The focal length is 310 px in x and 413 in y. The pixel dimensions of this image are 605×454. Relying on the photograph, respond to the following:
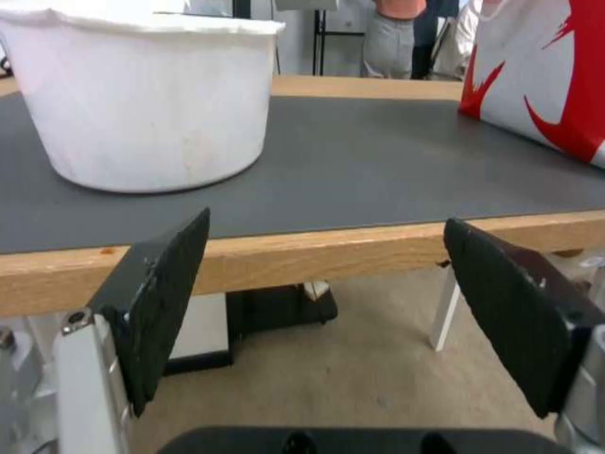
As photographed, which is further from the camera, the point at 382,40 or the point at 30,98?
the point at 382,40

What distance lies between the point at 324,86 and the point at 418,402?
839 millimetres

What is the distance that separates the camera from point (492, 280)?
9.6 centimetres

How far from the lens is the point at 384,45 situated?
1.933 metres

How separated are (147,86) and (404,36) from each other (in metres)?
2.053

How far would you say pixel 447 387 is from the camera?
1.078 m

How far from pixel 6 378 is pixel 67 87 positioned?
0.189 m

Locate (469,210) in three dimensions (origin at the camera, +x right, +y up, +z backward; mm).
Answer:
(148, 11, -269)

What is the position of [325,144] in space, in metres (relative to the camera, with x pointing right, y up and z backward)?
(0.028, 0.075, -0.369)

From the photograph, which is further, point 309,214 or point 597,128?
point 597,128

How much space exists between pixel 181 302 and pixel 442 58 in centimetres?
242.7

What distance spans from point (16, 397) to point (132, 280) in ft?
0.099

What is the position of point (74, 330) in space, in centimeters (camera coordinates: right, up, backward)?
(-5.6, -1.9, -7.4)

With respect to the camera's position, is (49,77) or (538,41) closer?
(49,77)

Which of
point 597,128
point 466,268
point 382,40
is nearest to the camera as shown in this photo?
point 466,268

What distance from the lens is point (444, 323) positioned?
117.2 centimetres

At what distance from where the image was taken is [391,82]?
79.2 centimetres

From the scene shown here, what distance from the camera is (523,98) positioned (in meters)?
0.402

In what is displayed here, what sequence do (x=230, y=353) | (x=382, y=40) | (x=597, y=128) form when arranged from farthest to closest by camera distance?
(x=382, y=40), (x=230, y=353), (x=597, y=128)

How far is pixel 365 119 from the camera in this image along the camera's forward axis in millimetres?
477

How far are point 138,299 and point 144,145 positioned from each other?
0.171m

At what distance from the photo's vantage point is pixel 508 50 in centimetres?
41.0

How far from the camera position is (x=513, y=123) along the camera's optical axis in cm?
43.0
